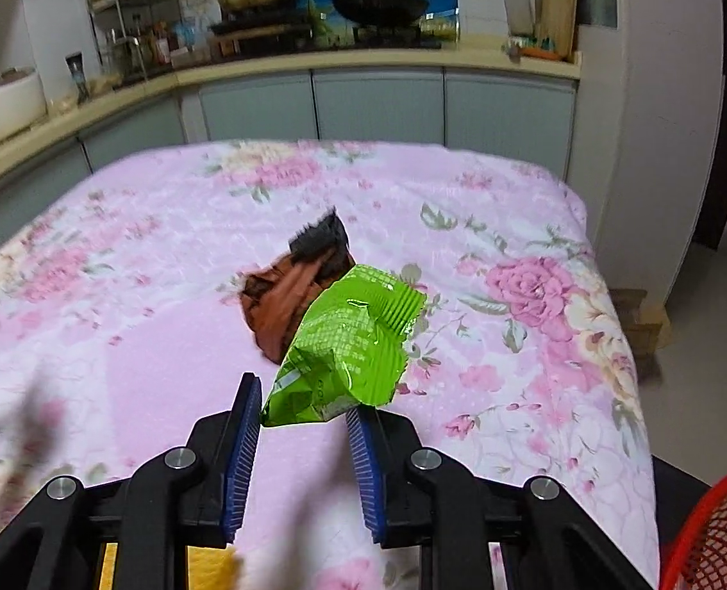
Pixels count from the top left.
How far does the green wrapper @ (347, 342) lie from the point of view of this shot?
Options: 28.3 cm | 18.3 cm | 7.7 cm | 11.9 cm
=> 11.9 cm
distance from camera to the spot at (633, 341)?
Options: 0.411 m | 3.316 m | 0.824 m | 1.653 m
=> 0.824 m
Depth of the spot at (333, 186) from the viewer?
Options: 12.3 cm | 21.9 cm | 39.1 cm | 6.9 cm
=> 39.1 cm
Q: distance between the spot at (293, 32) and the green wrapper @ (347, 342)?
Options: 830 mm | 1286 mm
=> 1286 mm
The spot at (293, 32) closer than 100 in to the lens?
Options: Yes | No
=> Yes
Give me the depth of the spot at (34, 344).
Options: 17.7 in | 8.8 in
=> 8.8 in
